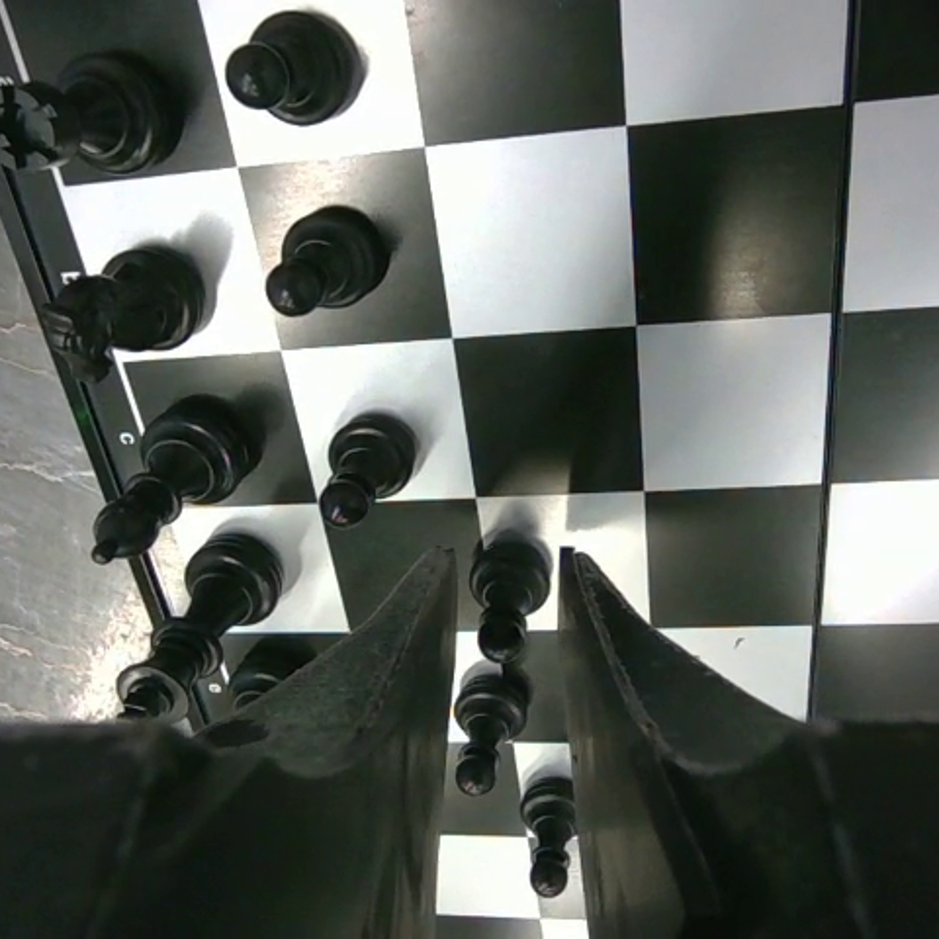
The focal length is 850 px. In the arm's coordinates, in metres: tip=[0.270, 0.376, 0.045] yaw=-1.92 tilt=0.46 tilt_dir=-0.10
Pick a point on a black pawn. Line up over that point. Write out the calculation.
Black pawn: pixel (509, 583)
Where the gripper would land: (514, 533)
Offset right in the picture ≈ 0.000 m
Offset up in the picture ≈ -0.006 m
Picture right, in the arm's axes = (cos(yaw), sin(yaw)) = (cos(-1.92), sin(-1.92)) = (-0.342, -0.940)
Picture up, in the arm's axes = (-sin(yaw), cos(yaw)) = (0.940, -0.342)
Move = offset right × picture right + offset up × picture up = 0.000 × (-0.342, -0.940) + (-0.006) × (0.940, -0.342) = (-0.006, 0.002) m
Goal = tip + move = (0.270, 0.376) + (-0.006, 0.002) = (0.264, 0.378) m
Distance to move = √((-0.006)² + 0.002²) = 0.006 m
Lined up already (within 0.02 m)? 0.006 < 0.02, so yes
